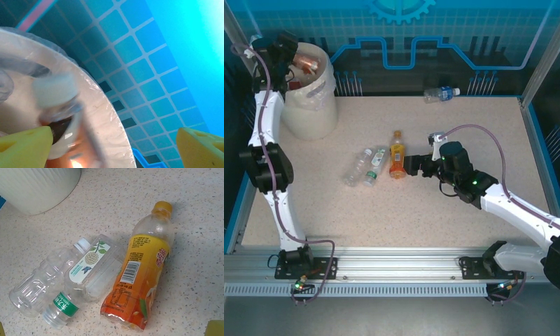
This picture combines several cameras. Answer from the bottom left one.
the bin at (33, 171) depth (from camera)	43.3 cm
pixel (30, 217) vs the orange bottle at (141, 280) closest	The orange bottle at (141, 280)
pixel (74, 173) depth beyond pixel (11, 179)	9.1 cm
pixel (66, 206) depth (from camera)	50.2 cm
